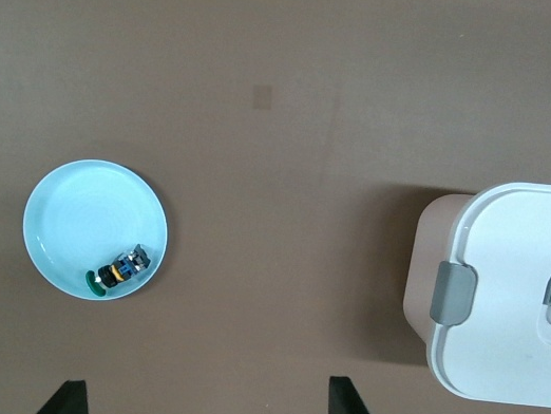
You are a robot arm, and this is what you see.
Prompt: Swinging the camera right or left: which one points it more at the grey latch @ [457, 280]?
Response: right

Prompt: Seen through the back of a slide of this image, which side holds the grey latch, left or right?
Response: left

